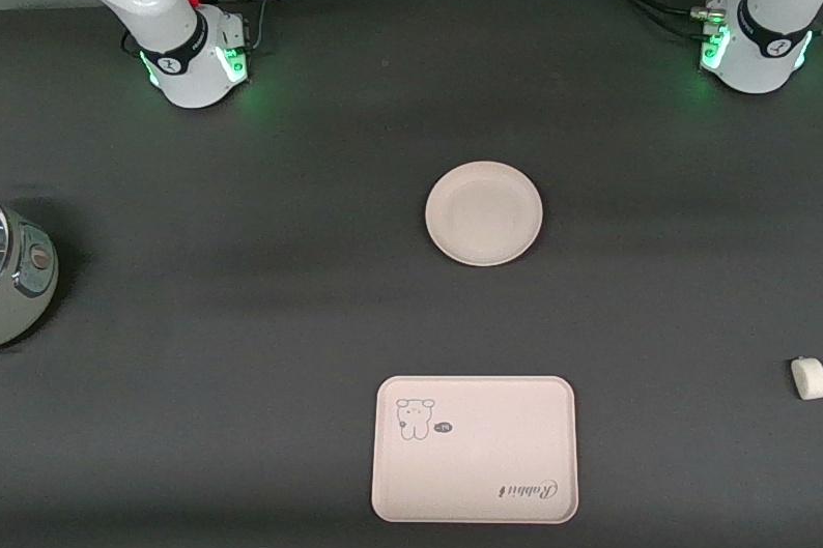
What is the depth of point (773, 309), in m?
1.08
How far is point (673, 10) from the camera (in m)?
1.27
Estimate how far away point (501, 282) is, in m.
1.12
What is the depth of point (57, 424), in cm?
106.8
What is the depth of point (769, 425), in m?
1.02
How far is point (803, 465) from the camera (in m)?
0.99
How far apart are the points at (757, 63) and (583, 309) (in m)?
0.53
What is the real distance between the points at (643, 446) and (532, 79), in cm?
68.4
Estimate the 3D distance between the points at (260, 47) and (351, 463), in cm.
81.7
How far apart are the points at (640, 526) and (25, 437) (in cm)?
95.7
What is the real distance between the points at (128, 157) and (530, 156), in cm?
73.2
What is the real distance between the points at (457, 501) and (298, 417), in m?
0.28
